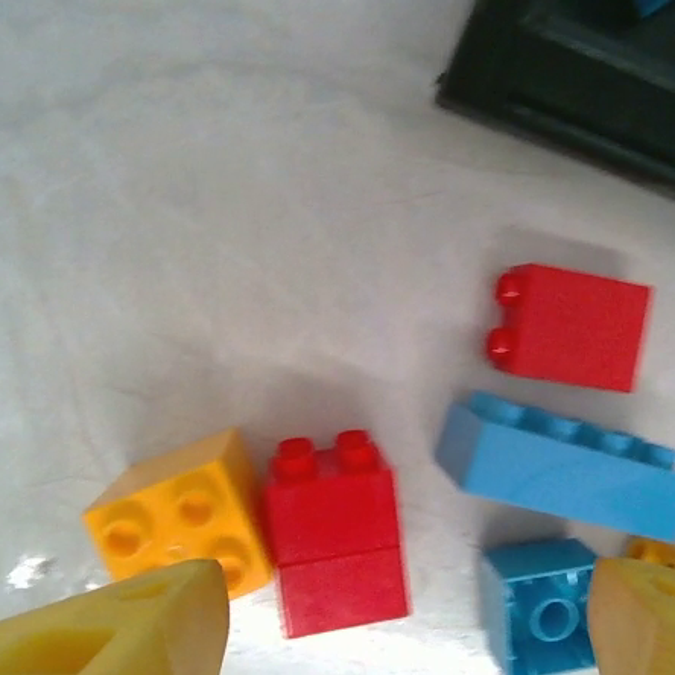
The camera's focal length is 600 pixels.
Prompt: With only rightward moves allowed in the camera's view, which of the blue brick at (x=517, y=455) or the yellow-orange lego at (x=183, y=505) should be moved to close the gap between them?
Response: The yellow-orange lego

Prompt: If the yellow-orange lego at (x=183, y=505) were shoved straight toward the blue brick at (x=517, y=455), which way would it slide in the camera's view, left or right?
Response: Right

